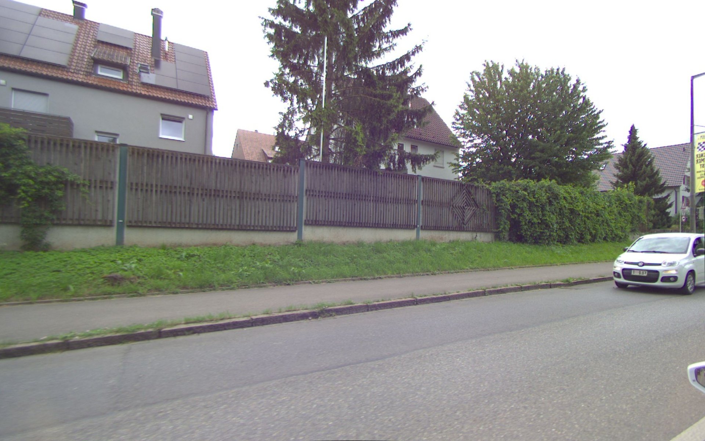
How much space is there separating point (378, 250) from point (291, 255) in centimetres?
312

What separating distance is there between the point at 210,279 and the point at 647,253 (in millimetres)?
11393

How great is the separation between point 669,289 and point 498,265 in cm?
470

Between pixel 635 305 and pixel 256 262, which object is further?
pixel 256 262

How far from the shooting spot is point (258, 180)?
11.2 meters

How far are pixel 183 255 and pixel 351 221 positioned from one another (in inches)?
224

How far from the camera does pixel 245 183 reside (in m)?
11.0

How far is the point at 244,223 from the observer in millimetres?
10919

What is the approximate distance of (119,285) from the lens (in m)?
7.32

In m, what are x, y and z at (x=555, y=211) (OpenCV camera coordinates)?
(9.90, -0.58, 17.93)

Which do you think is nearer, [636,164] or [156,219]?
[156,219]

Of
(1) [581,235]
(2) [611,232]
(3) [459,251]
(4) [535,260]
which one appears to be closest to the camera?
(3) [459,251]

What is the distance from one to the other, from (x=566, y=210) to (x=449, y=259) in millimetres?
9851

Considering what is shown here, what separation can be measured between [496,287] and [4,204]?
11.8 metres

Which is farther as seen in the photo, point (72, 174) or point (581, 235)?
point (581, 235)

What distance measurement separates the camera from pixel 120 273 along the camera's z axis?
24.6 feet

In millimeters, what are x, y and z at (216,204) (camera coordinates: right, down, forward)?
(-4020, -528, 10487)

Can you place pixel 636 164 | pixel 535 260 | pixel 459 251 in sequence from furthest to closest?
pixel 636 164, pixel 535 260, pixel 459 251

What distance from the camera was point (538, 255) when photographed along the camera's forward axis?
14904mm

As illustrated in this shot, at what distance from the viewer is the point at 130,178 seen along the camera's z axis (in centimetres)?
942

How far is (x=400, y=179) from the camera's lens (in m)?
13.9

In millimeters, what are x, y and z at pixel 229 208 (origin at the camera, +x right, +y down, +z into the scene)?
(-3728, -413, 10723)

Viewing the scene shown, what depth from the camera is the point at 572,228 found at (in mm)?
18860
